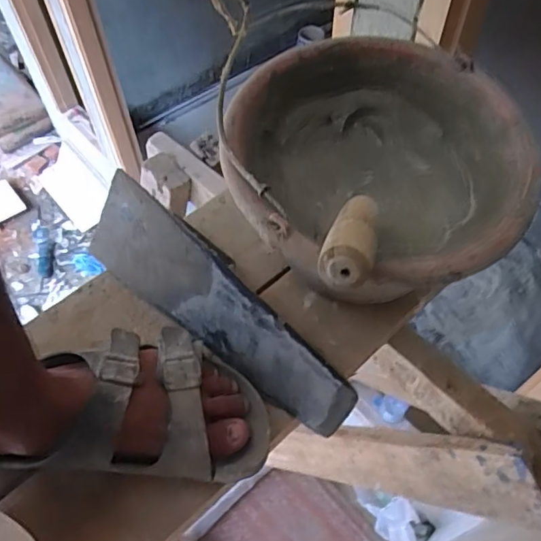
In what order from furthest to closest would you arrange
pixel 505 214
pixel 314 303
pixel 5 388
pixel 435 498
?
1. pixel 435 498
2. pixel 314 303
3. pixel 505 214
4. pixel 5 388

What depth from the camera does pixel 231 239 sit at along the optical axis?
568 mm

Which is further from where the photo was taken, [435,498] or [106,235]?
[435,498]

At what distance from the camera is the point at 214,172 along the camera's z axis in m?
0.71

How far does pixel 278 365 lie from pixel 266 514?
2030mm

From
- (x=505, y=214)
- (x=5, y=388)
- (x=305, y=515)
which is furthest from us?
(x=305, y=515)

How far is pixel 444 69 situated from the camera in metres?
0.48

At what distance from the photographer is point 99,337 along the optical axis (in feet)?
1.71

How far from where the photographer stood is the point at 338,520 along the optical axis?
86.36 inches

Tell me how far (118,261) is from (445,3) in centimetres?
56.9

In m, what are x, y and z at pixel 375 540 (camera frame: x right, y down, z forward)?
(0.423, 1.080, 2.180)

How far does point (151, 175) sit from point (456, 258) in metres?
0.45

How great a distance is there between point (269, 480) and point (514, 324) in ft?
4.75

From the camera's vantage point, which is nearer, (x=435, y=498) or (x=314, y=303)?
(x=314, y=303)

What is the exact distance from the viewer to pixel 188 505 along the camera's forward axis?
449 millimetres

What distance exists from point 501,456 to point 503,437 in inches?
0.95

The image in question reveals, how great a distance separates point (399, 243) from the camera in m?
0.44

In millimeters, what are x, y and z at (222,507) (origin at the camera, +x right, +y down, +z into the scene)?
(-199, 983, 2274)

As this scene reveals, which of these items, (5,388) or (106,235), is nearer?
(5,388)

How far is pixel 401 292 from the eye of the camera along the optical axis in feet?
1.67

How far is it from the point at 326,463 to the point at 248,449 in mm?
343

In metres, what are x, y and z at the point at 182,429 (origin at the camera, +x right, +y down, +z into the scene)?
(-0.070, 0.126, 0.435)

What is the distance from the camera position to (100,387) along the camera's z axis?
42.2 centimetres
